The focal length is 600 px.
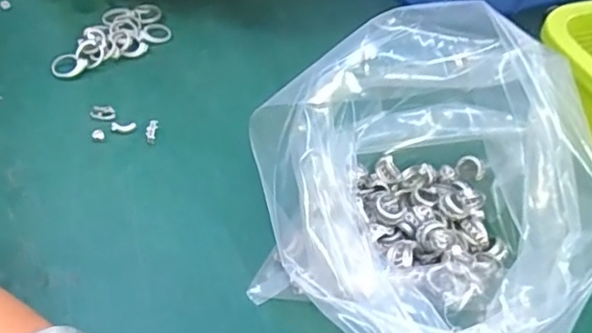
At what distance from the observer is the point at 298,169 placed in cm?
27.9

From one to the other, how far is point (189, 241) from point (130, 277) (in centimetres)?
4.0

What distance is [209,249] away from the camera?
1.099ft

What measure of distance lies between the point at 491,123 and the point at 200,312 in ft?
0.62

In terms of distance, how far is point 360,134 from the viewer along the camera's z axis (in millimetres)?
347

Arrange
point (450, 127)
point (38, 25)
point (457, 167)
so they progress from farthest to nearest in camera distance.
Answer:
point (38, 25) → point (457, 167) → point (450, 127)

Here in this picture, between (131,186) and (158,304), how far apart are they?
8.2cm

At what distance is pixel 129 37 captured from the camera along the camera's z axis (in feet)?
1.48

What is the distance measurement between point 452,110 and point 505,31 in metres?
0.09

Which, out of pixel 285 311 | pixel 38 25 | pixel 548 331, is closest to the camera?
pixel 548 331

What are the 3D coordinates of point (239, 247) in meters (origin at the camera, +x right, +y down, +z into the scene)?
(-0.033, 0.046, 0.339)

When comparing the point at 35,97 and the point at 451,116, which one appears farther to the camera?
the point at 35,97

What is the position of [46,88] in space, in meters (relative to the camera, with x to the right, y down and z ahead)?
(-0.176, -0.055, 0.410)

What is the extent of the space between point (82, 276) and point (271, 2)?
0.31 metres

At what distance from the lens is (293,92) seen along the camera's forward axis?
27.3 cm

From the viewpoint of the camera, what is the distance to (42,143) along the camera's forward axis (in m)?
0.37

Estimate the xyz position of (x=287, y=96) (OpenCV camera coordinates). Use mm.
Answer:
(-4, -31, 273)

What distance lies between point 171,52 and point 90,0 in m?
0.10

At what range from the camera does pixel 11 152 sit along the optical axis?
1.202 ft

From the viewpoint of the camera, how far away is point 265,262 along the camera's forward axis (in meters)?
0.33

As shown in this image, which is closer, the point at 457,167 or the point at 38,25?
the point at 457,167

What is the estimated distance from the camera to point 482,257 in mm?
345

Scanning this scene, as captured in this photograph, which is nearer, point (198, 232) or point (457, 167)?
point (198, 232)
